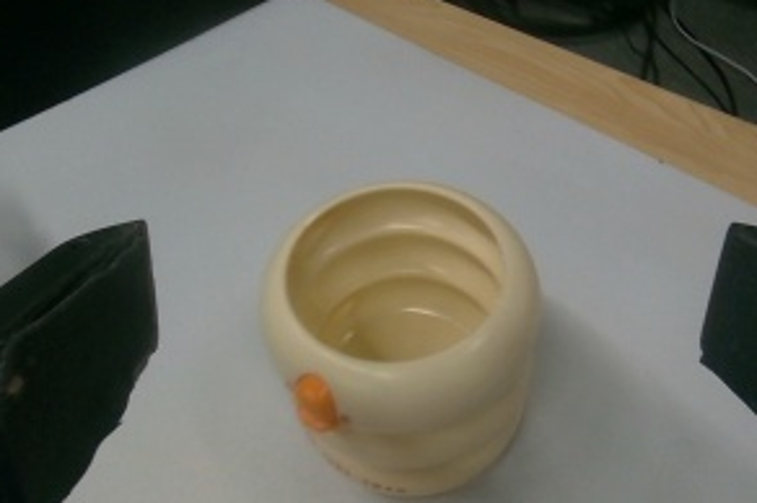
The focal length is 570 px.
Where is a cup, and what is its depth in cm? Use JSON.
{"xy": [400, 309], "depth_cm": 26.7}
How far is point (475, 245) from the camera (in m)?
0.230
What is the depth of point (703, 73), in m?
1.418
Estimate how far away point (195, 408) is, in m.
0.278
